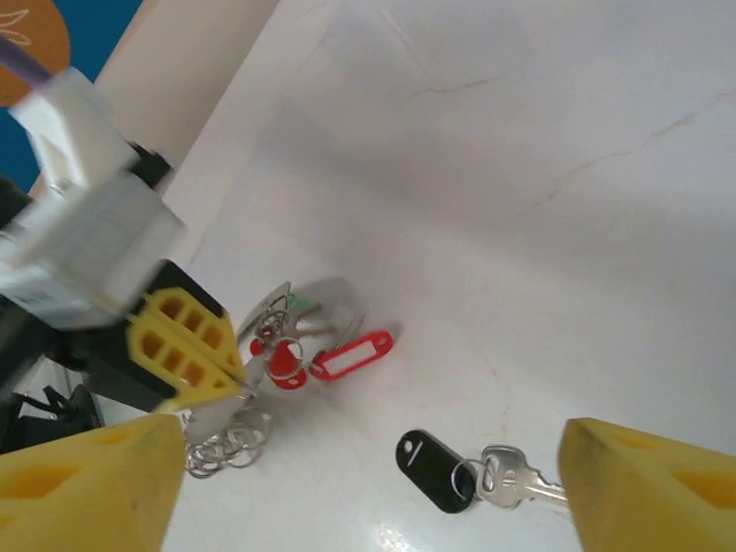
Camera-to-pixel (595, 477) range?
8.1cm

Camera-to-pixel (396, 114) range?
35.5cm

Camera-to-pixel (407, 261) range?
28.4cm

